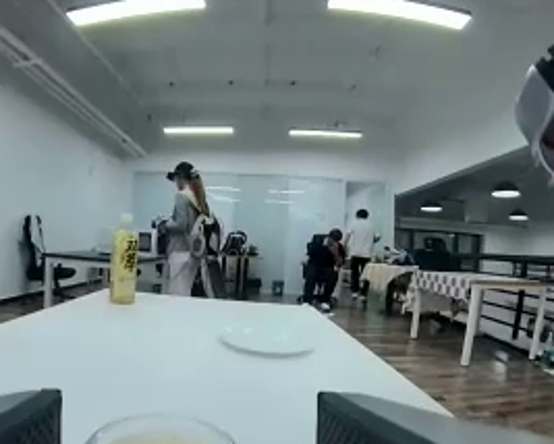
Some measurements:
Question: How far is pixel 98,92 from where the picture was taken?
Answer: The camera is 4.28 metres from pixel 98,92.

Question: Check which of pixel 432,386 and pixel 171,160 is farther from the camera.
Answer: I'd go with pixel 171,160.

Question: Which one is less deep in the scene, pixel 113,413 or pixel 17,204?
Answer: Pixel 113,413, it seems.

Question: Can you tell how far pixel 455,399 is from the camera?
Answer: Roughly 1.90 metres from the viewpoint.

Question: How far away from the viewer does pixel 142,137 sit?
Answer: Somewhere near 5.98 metres.

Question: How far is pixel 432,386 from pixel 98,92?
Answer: About 5.56 metres apart.

